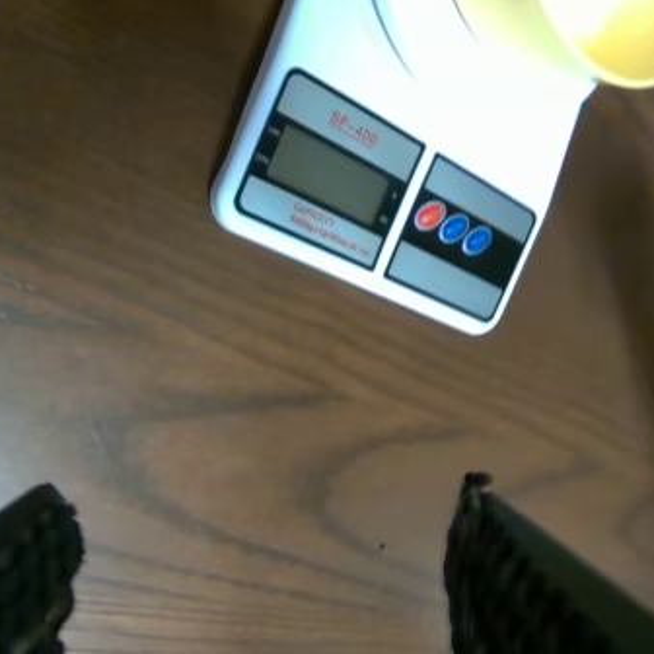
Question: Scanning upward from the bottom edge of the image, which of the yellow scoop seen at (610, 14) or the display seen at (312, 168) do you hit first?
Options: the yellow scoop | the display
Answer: the display

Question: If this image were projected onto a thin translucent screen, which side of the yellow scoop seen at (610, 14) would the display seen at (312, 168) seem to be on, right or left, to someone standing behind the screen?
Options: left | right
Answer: right

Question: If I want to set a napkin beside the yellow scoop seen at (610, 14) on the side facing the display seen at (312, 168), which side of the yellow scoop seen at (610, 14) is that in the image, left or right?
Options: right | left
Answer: left

